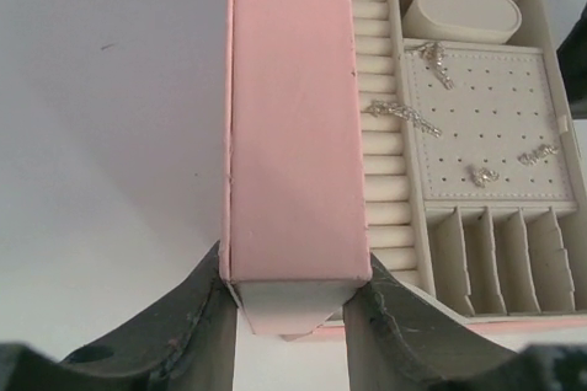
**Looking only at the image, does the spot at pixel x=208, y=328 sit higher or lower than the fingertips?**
In the image, the spot at pixel x=208, y=328 appears lower than the fingertips.

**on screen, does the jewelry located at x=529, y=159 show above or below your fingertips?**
In the 2D image, the jewelry located at x=529, y=159 is above the fingertips.

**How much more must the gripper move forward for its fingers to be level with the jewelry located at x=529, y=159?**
Something like 5.2 inches.

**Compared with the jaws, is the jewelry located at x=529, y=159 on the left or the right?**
Right, I think.

